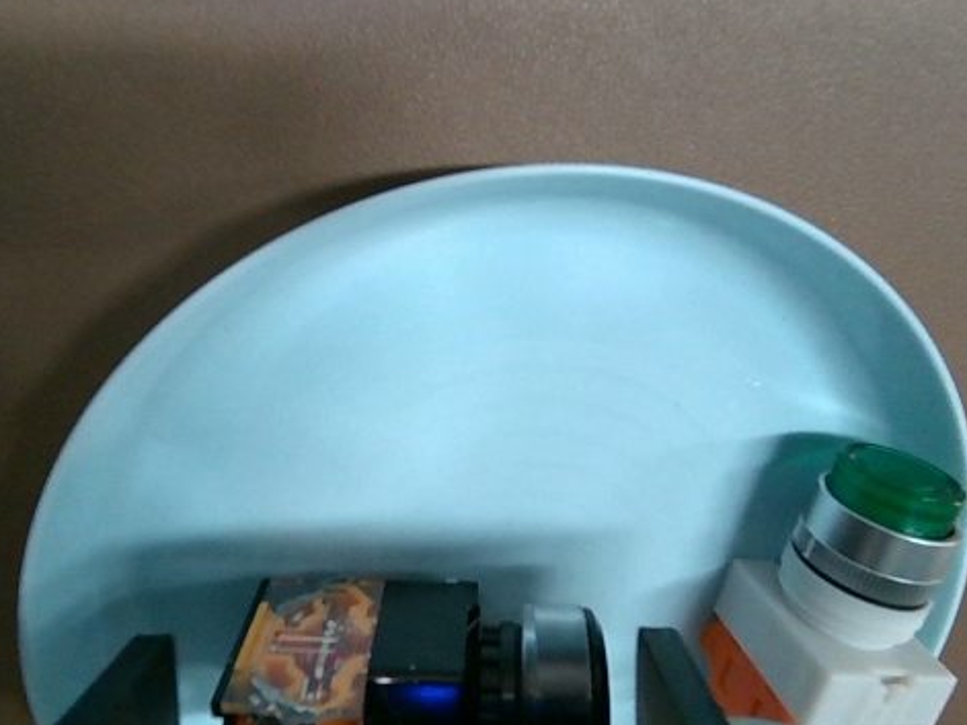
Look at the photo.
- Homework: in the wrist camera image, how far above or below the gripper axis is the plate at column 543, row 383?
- 0.057m up
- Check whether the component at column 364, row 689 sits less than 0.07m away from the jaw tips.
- yes
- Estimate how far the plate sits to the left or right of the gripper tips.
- 0.026m to the right
